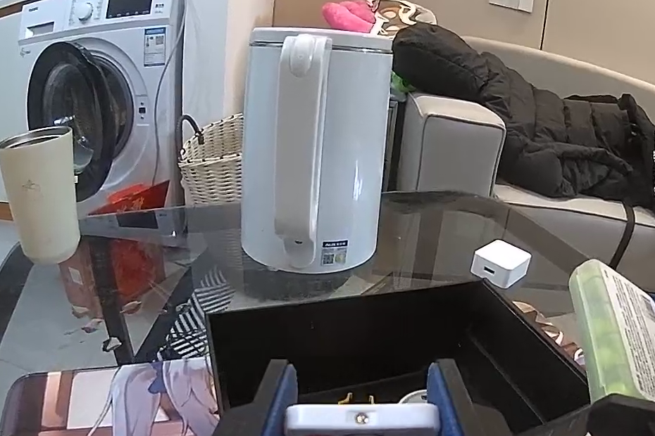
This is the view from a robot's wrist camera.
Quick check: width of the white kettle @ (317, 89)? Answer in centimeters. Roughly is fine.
13 centimeters
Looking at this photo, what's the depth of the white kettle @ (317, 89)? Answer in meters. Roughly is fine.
0.28 meters
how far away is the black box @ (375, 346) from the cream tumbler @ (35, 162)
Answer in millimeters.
339 millimeters
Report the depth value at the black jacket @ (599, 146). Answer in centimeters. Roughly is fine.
108 centimeters
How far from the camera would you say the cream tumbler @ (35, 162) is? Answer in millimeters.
302 millimeters
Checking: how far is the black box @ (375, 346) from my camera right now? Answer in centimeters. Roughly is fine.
26 centimeters
